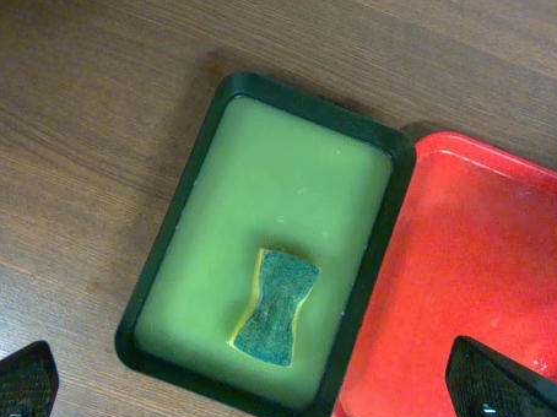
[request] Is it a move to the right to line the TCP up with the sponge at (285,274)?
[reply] Yes
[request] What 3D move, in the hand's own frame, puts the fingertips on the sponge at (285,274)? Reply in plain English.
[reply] The hand-frame displacement from the fingertips to the sponge at (285,274) is 2.7 cm to the right, 12.7 cm down and 22.7 cm forward.
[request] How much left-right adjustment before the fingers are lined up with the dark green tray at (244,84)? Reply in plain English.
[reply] The side offset from the fingertips to the dark green tray at (244,84) works out to 1.0 cm to the left.
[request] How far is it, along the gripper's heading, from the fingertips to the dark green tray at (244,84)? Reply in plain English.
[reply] The fingertips would draw level with the dark green tray at (244,84) after a forward move of 31.3 cm.
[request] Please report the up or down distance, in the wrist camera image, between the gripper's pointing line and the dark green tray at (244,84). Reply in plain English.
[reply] In the wrist camera image, the vertical offset of the dark green tray at (244,84) from the gripper's pointing line is 2.4 cm up.
